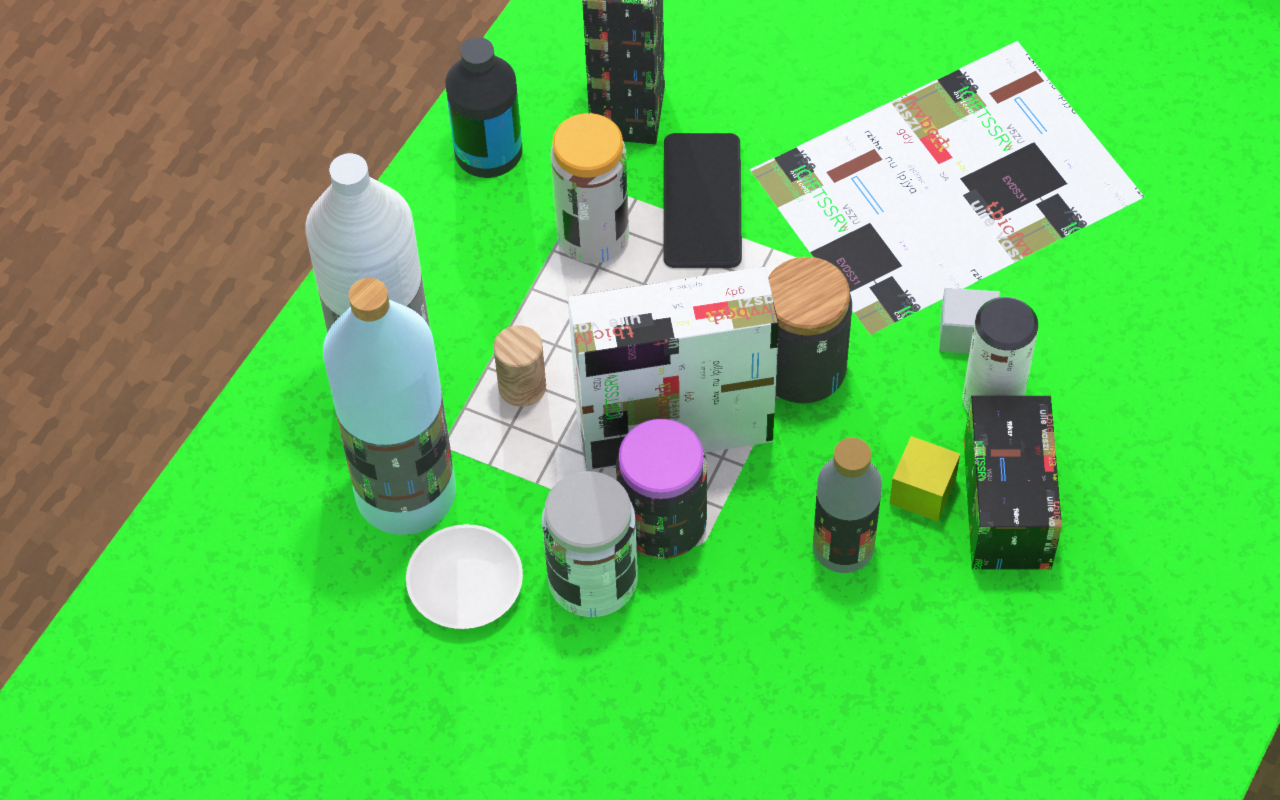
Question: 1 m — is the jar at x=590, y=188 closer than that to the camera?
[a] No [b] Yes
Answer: a

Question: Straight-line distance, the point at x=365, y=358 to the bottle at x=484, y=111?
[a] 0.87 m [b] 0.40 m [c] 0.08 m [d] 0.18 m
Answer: b

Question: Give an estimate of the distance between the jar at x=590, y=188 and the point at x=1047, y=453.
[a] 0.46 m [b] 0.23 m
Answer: a

